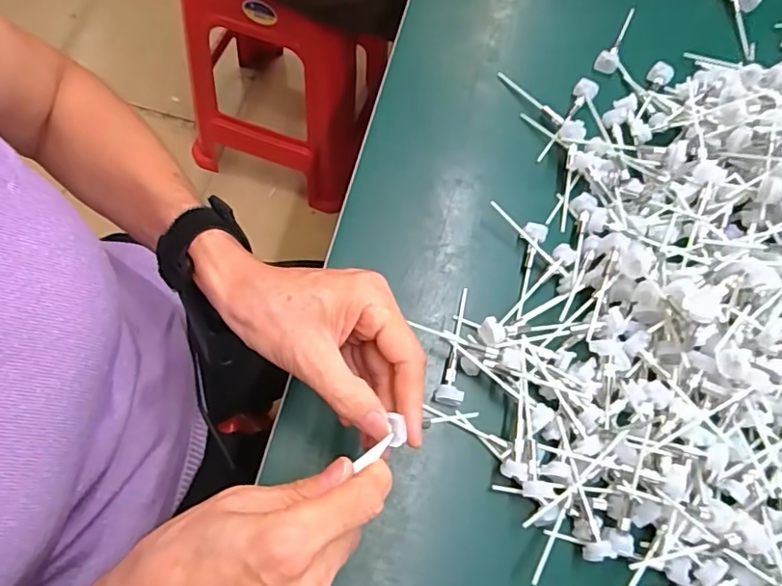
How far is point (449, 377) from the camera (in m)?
0.377
